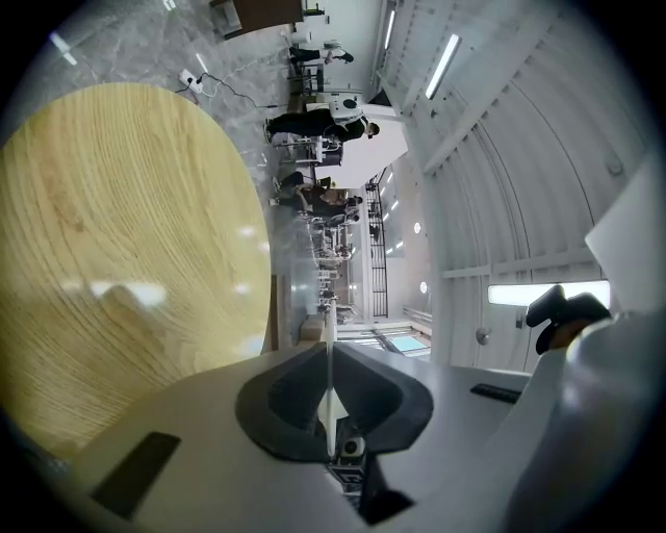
Identify whichever of the spot at (329,157) and the spot at (197,334) lies farther from the camera.
The spot at (329,157).
Identify whichever of the spot at (273,218) and the spot at (244,135) lies farther from the camera.
The spot at (273,218).
Identify whichever of the spot at (237,259) and the spot at (297,322) lies farther from the camera.
The spot at (297,322).
